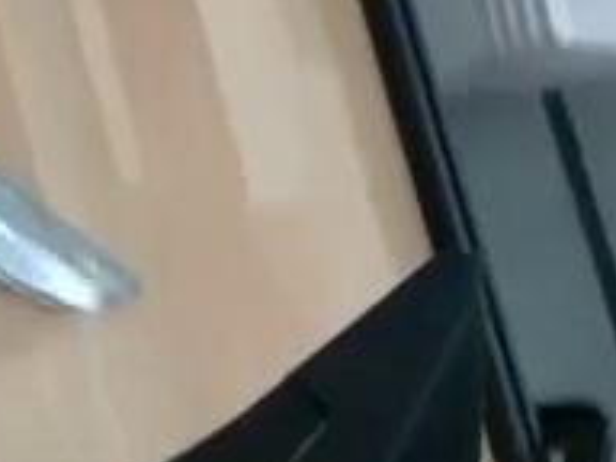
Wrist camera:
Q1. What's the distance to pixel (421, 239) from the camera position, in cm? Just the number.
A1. 54.1

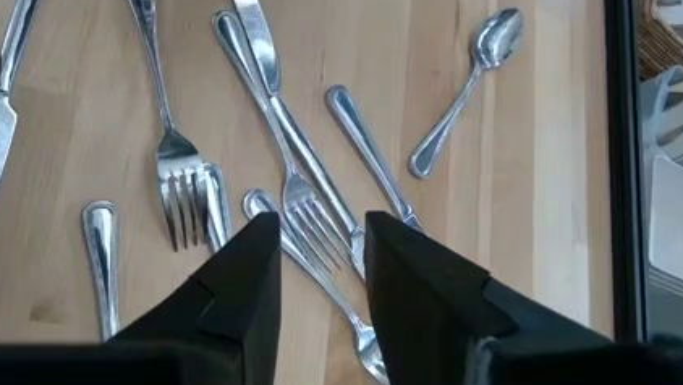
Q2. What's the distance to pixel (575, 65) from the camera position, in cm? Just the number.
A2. 53.3

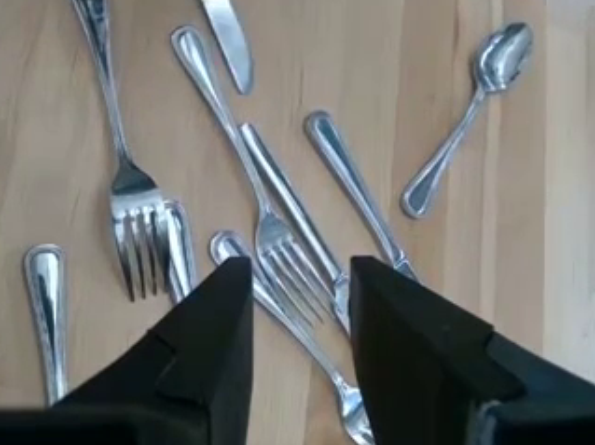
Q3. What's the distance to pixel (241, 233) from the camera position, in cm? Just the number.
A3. 35.7

